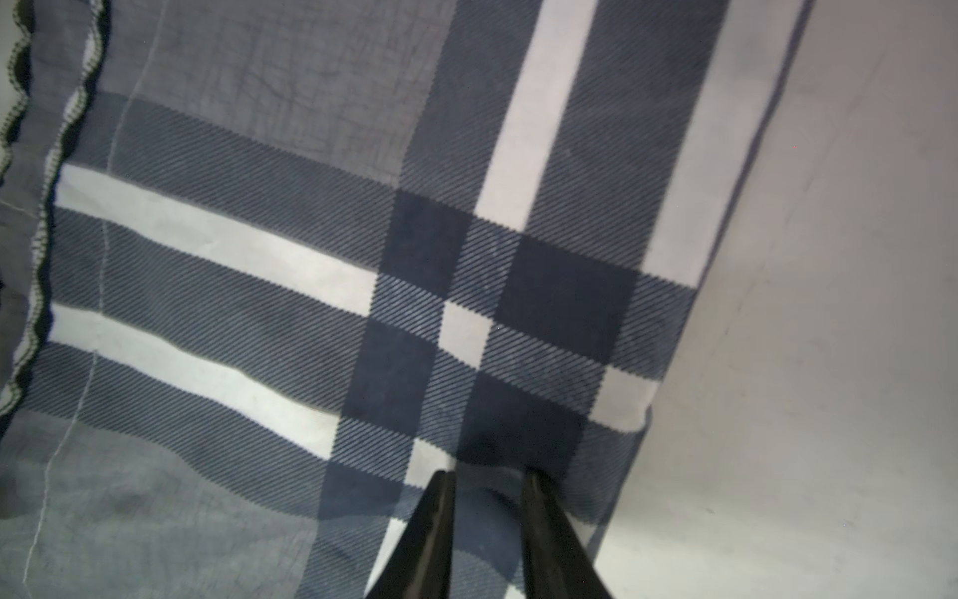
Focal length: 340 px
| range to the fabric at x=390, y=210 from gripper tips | 8 centimeters |
